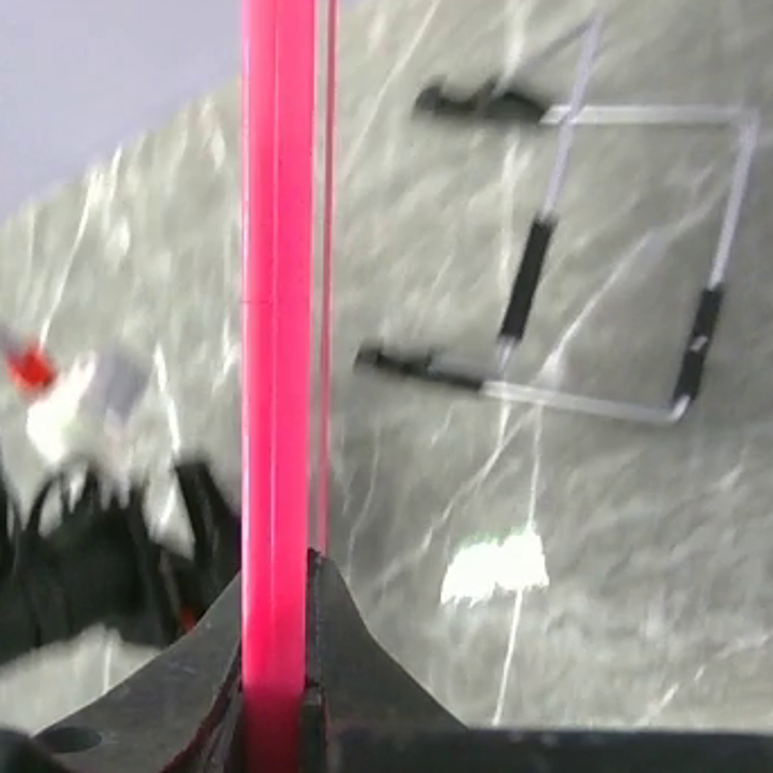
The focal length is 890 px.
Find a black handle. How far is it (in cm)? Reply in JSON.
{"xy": [539, 240], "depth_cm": 47.4}
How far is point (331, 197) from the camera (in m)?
0.554
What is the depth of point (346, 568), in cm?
52.4
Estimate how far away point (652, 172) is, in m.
0.443
